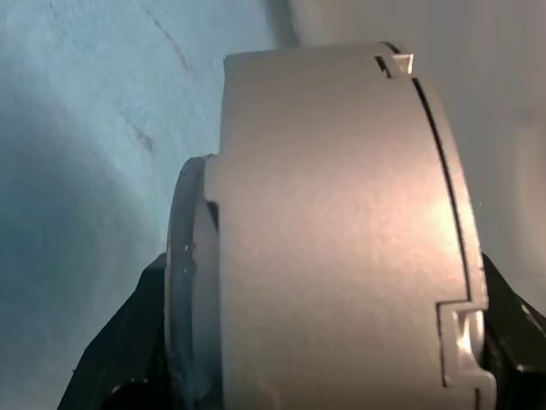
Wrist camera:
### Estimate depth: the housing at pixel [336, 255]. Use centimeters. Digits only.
6.0

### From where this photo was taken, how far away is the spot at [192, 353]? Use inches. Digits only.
2.5

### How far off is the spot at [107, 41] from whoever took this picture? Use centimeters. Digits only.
19.9

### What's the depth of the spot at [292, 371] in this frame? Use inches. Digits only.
2.3

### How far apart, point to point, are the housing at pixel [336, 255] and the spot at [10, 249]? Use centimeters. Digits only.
11.3

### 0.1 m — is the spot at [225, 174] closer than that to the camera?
yes

